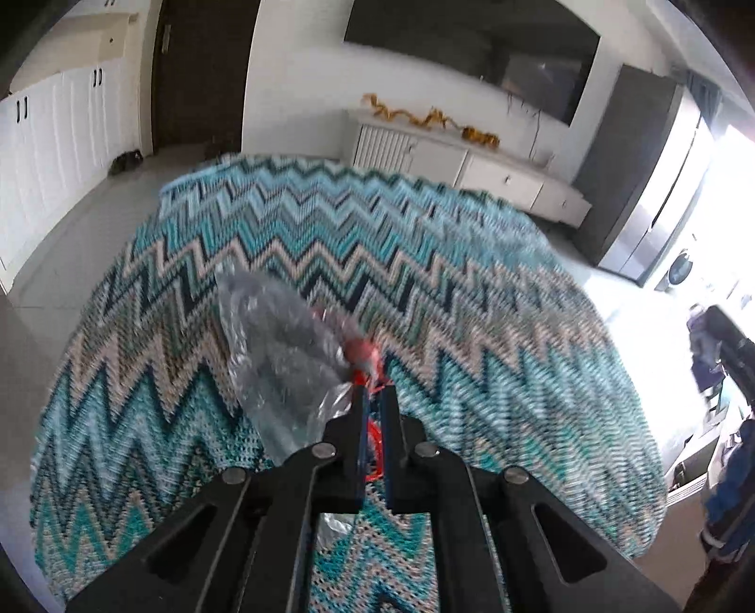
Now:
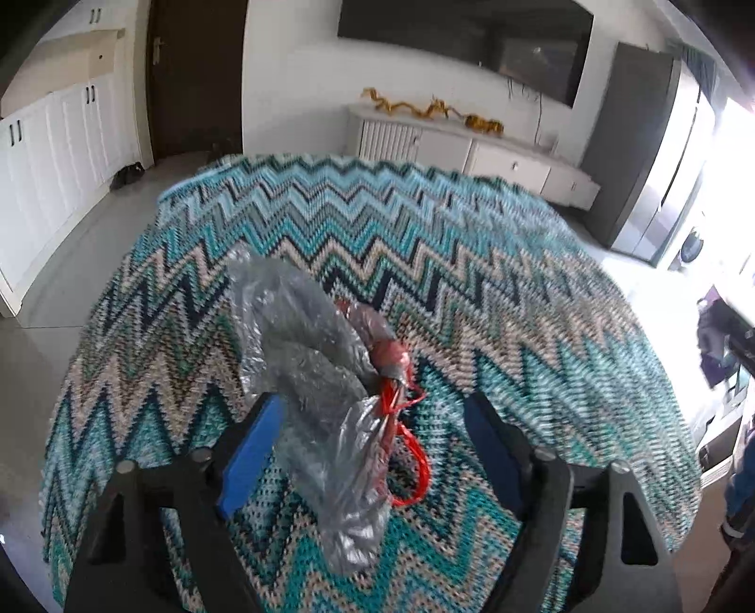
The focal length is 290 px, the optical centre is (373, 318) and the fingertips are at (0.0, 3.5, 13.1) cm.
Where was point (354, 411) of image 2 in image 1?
[331, 395]
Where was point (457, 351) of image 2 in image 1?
[423, 348]
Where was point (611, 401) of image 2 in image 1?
[571, 406]
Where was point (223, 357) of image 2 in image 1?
[213, 340]
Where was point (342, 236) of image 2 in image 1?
[327, 239]
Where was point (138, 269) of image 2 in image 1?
[139, 257]
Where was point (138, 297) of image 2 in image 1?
[138, 282]
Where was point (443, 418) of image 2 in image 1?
[404, 406]
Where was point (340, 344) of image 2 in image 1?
[316, 343]
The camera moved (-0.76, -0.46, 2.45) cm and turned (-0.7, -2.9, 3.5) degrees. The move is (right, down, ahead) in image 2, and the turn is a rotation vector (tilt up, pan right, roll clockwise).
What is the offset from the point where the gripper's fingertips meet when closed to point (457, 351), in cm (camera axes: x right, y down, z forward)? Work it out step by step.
In image 1: (423, 348)
Lens distortion: too large to triangulate
Depth ~ 19.3 cm
Right of the camera ~ 5.8 cm
Down from the camera ~ 2.3 cm
From the fingertips = (right, down, depth) - fingertips = (5.8, 2.3, 19.3) - (0.0, 3.5, 13.1) = (5.8, -1.2, 6.2) cm
Between the fingers? no
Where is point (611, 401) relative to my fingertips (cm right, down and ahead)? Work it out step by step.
In image 1: (571, 406)
Lens distortion: too large to triangulate
Depth ~ 17.6 cm
Right of the camera ~ 20.2 cm
Down from the camera ~ 7.0 cm
From the fingertips = (right, down, depth) - fingertips = (20.2, 7.0, 17.6) - (0.0, 3.5, 13.1) = (20.2, 3.5, 4.5) cm
Between the fingers? no
